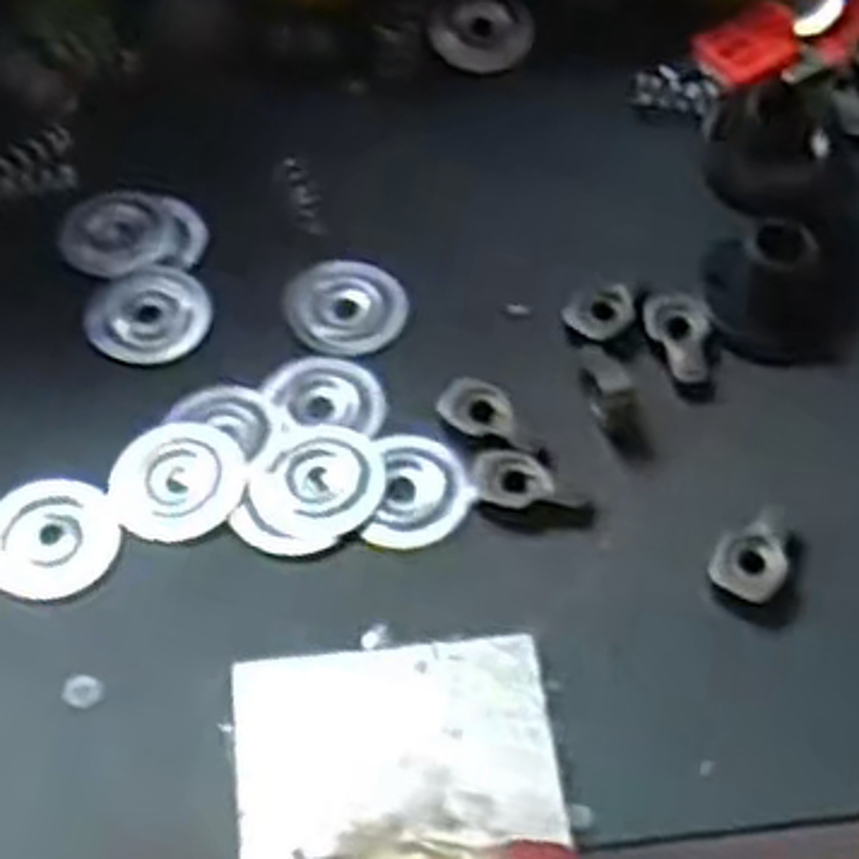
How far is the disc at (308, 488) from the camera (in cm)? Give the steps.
Edge pixels: (249, 481), (385, 481)
True size ≈ 3.6 cm
Size in the image = 385 - 249 = 136 px
Focal length ≈ 1480 px
Depth = focal length * true size / size in the image = 1480 * 3.6 / 136 = 39.2 cm
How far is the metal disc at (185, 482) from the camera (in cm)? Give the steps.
Edge pixels: (107, 482), (246, 482)
True size ≈ 3.7 cm
Size in the image = 246 - 107 = 139 px
Depth = focal length * true size / size in the image = 1480 * 3.7 / 139 = 39.4 cm
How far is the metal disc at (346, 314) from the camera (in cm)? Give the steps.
Edge pixels: (282, 308), (410, 308)
True size ≈ 3.7 cm
Size in the image = 410 - 282 = 128 px
Depth = focal length * true size / size in the image = 1480 * 3.7 / 128 = 42.8 cm
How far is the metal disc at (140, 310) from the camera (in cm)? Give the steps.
Edge pixels: (83, 318), (213, 318)
True size ≈ 3.8 cm
Size in the image = 213 - 83 = 130 px
Depth = focal length * true size / size in the image = 1480 * 3.8 / 130 = 43.3 cm
